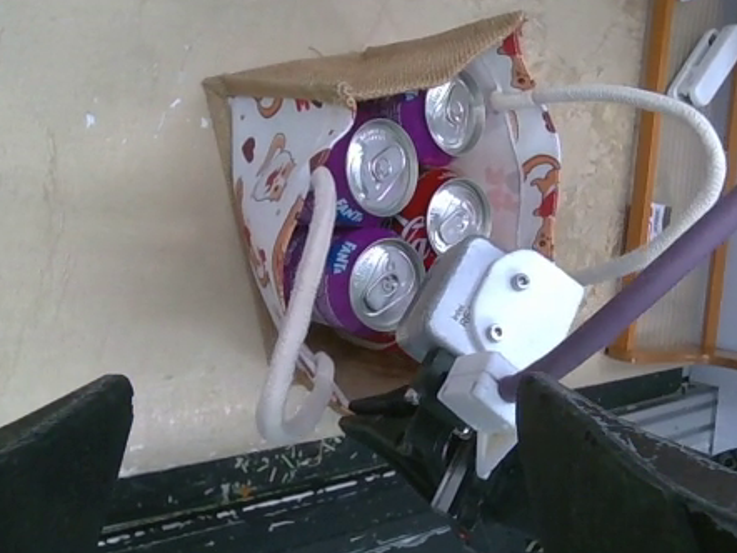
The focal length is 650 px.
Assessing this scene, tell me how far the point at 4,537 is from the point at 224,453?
378 millimetres

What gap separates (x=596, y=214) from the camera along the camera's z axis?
0.664 m

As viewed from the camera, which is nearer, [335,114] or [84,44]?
[335,114]

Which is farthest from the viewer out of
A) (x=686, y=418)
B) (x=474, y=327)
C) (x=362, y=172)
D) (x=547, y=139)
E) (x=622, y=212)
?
(x=686, y=418)

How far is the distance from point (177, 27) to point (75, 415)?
351 millimetres

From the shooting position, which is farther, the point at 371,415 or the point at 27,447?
the point at 371,415

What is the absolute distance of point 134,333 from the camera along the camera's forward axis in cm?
41.2

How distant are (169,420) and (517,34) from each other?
324 millimetres

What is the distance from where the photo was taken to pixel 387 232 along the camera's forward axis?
14.80 inches

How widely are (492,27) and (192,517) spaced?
371 mm

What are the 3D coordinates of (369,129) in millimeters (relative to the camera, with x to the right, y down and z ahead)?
(0, -81, 355)

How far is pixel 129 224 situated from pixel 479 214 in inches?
8.68

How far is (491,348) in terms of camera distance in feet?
0.642

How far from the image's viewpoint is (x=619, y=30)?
0.657m

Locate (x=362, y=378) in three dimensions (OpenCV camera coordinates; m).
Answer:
(-0.004, 0.066, 0.421)

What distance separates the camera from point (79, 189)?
384 mm

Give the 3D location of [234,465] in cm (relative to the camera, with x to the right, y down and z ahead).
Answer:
(-9.6, 13.6, 46.2)

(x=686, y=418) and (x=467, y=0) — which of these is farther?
(x=686, y=418)

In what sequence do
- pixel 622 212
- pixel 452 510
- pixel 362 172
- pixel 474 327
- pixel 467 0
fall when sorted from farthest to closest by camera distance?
1. pixel 622 212
2. pixel 467 0
3. pixel 362 172
4. pixel 452 510
5. pixel 474 327

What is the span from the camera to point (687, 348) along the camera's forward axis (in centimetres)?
75.5

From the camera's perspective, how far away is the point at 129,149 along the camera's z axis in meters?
0.398

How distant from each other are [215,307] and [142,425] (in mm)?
91

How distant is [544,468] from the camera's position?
0.413 feet
